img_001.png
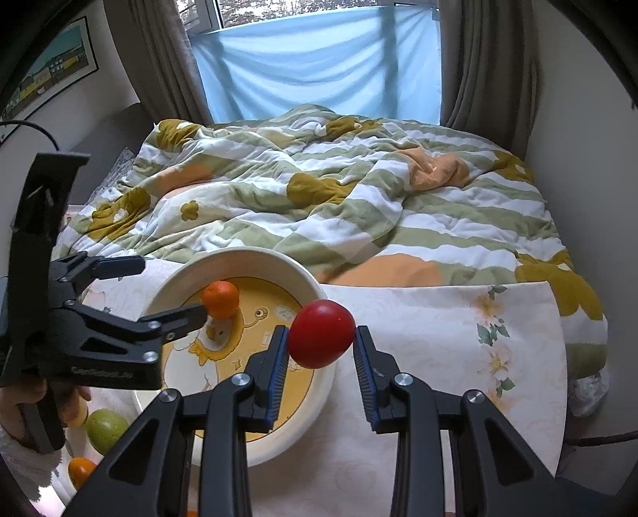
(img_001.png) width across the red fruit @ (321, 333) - 2.7 cm.
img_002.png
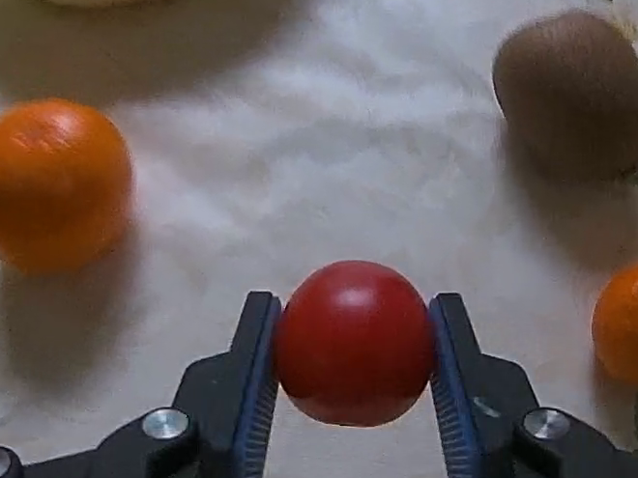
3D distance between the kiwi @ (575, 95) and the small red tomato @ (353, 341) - 12.1 cm.
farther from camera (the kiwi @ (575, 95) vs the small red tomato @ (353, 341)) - The kiwi.
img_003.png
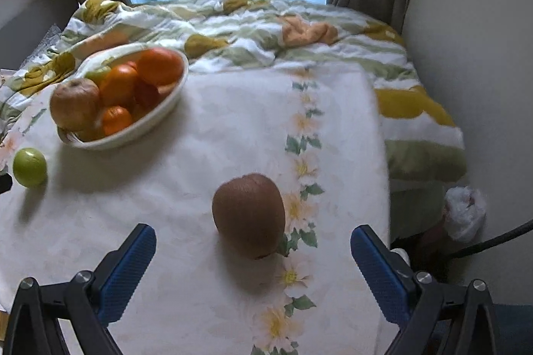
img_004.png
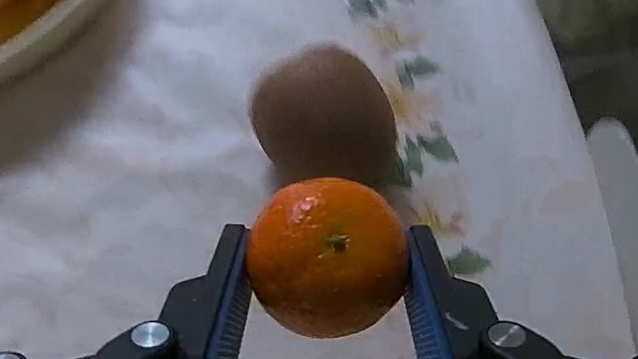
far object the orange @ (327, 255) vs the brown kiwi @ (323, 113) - The brown kiwi.
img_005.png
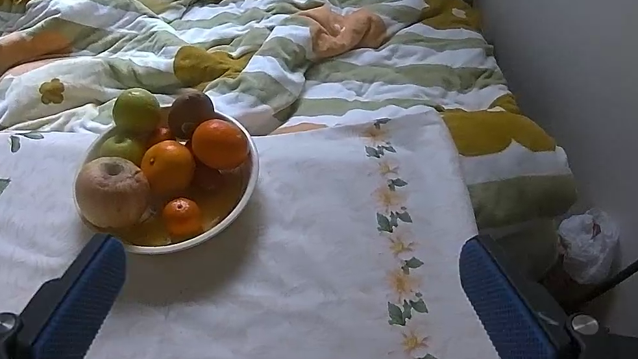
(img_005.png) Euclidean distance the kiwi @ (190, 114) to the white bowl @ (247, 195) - 10.9 cm.
